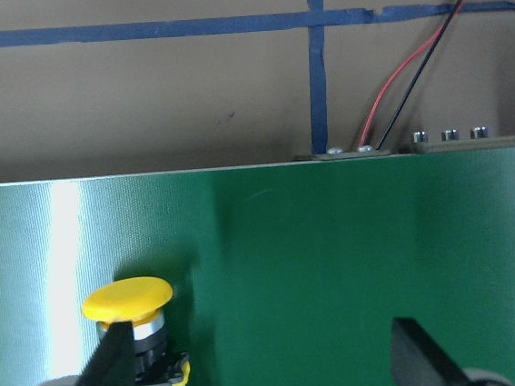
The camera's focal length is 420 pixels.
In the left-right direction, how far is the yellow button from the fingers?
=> 5.6 cm left
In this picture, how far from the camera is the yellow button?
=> 19.1 cm
